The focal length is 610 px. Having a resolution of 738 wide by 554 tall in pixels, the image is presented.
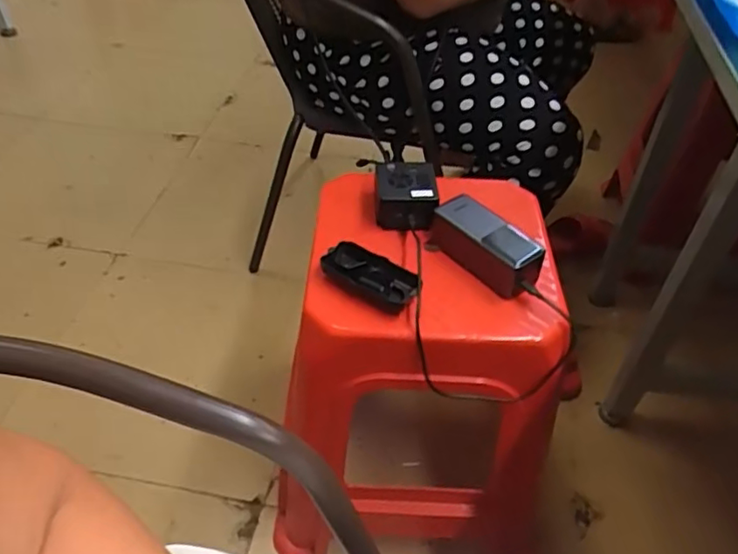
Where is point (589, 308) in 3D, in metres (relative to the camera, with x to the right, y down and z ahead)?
(0.501, 0.070, 1.385)

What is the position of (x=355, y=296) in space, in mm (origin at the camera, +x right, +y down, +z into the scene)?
(-15, 21, 661)

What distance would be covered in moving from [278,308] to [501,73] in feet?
2.106

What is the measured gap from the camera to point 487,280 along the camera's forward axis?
0.705 metres

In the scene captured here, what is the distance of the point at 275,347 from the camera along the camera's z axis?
1.247 metres

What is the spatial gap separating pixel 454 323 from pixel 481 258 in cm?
9.5

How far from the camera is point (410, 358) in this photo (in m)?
0.659

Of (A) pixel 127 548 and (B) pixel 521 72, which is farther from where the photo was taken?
(B) pixel 521 72

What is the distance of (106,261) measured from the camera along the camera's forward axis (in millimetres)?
1445

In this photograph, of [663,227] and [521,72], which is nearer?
[521,72]

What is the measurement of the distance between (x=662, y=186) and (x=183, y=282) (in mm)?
1056

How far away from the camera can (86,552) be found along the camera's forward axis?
0.927 ft

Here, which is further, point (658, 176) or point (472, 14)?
point (658, 176)

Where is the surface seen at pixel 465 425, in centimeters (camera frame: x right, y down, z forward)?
(16.1, 25.0, 102.6)

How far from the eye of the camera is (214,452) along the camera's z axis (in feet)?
3.372

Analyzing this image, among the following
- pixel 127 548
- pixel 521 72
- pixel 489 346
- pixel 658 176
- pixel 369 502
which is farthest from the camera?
pixel 658 176

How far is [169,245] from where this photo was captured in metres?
1.477

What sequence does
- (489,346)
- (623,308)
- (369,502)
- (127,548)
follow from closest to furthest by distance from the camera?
(127,548)
(489,346)
(369,502)
(623,308)

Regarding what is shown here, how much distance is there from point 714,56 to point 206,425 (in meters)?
0.506

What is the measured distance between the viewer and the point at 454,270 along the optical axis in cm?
72.0

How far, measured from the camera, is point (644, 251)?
1.273 meters

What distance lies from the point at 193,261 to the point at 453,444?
0.785 meters

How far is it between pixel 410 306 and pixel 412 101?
0.512m
